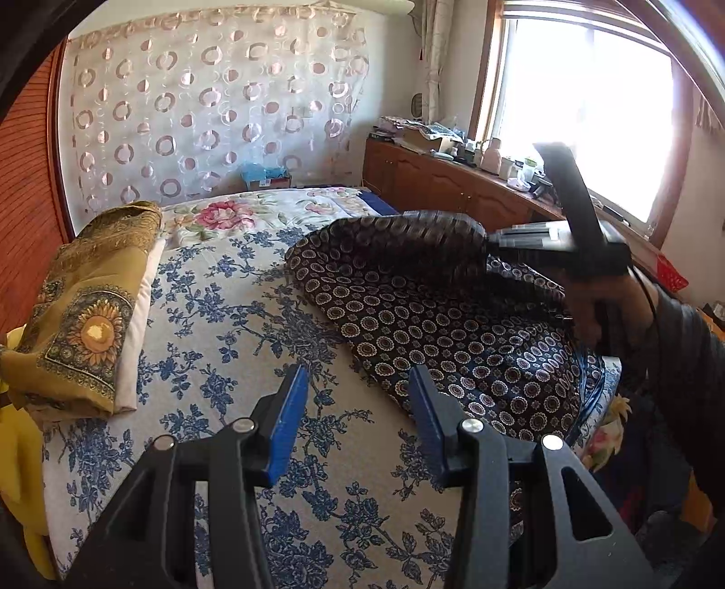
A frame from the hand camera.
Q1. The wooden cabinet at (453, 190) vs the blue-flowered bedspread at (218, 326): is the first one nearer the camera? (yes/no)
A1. no

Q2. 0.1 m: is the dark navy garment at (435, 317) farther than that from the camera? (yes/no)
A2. yes

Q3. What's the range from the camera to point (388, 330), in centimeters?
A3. It's 25.1 cm away.

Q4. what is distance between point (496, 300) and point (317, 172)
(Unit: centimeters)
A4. About 208.0 cm apart.

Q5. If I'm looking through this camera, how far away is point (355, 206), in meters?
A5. 1.289 m from the camera.

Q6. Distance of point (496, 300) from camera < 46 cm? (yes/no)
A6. yes

